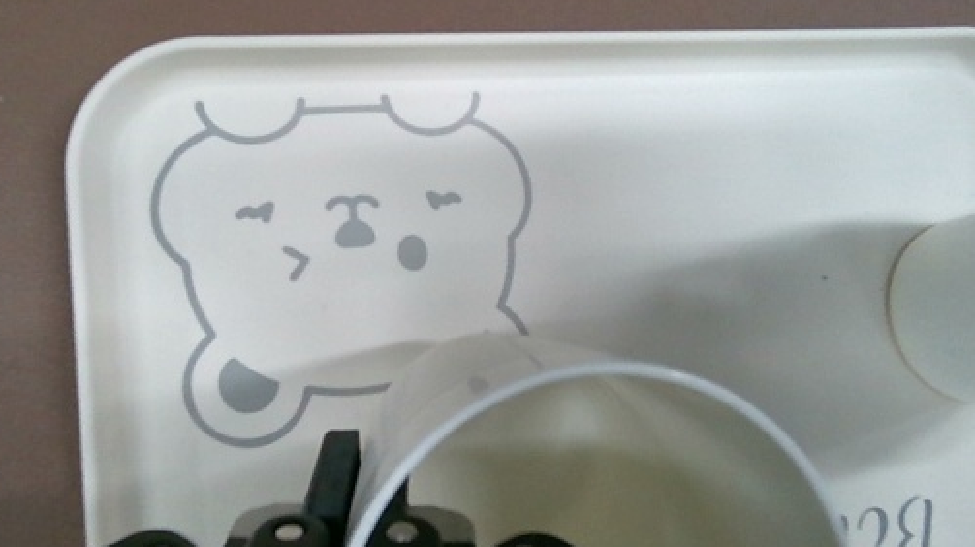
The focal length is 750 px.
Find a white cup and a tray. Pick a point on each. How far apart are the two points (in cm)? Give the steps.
White cup: pixel (958, 280), depth ≈ 20.9 cm
Tray: pixel (700, 202), depth ≈ 22.4 cm
Difference across the image ≈ 7.1 cm
Depth difference = 22.4 - 20.9 = 1.5 cm
Total distance = sqrt(difference across the image^2 + depth difference^2) = sqrt(7.1^2 + 1.5^2) = 7.3 cm
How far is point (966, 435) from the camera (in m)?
0.234
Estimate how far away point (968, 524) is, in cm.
23.1
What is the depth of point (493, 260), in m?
0.209
